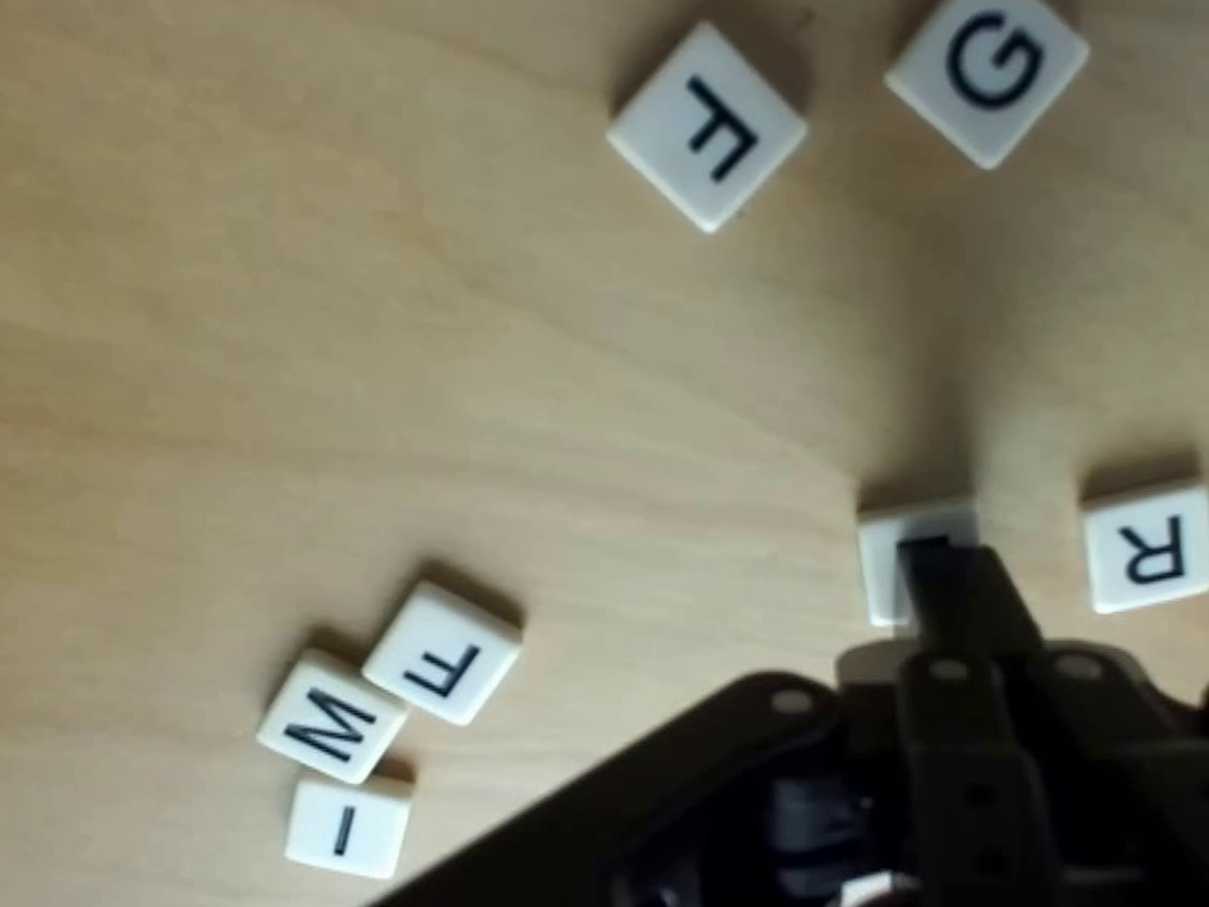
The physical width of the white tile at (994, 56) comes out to 2 centimetres.
